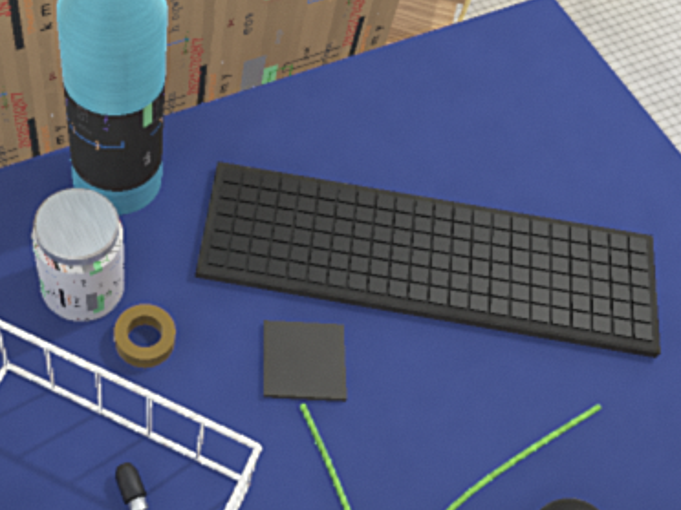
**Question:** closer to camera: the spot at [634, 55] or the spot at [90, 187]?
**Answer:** The spot at [90, 187].

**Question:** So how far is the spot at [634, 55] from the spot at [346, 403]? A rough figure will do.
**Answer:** 182 cm.

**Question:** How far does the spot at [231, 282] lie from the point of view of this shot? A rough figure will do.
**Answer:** 93 cm.

